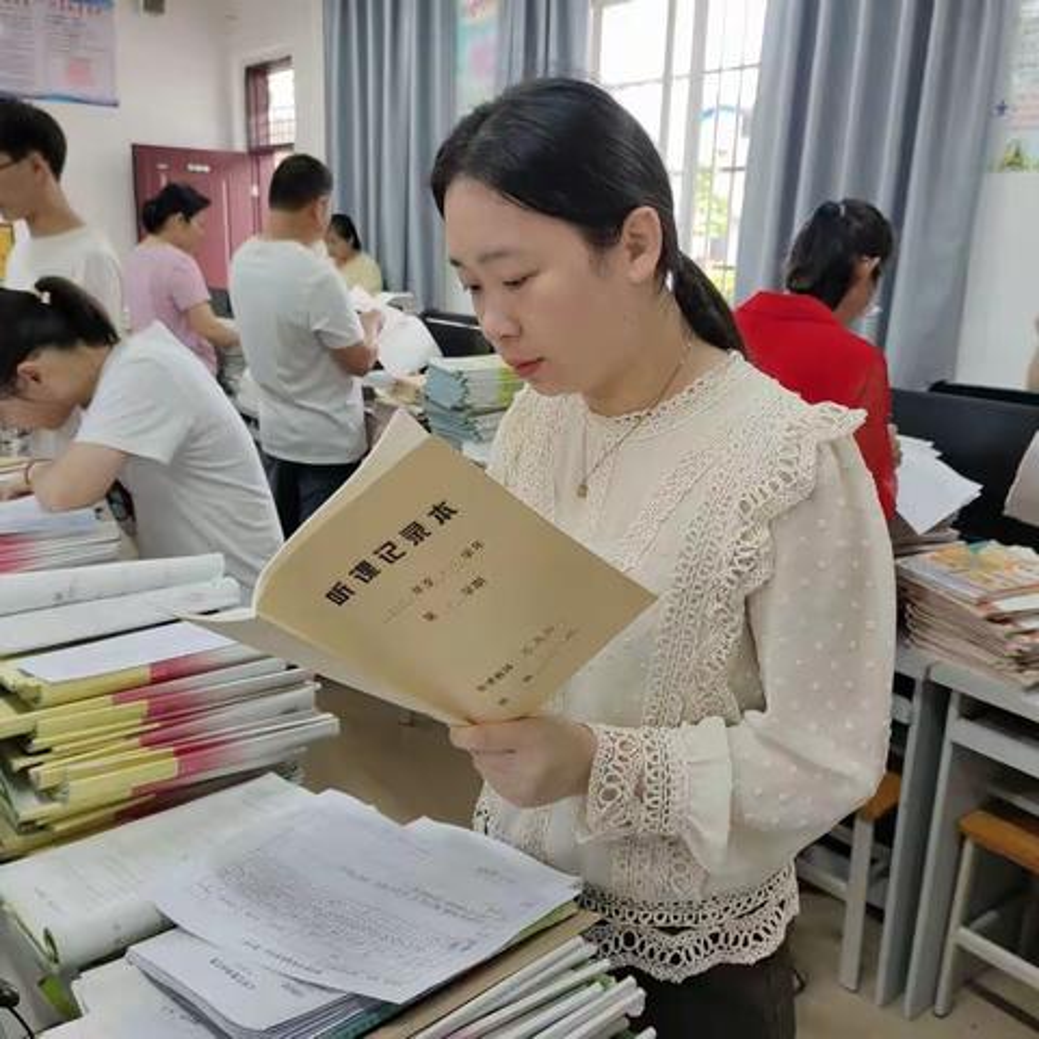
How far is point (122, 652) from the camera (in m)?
1.032
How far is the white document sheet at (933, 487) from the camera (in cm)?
202.1
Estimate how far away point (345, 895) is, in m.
0.765
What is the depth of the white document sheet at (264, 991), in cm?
66.7
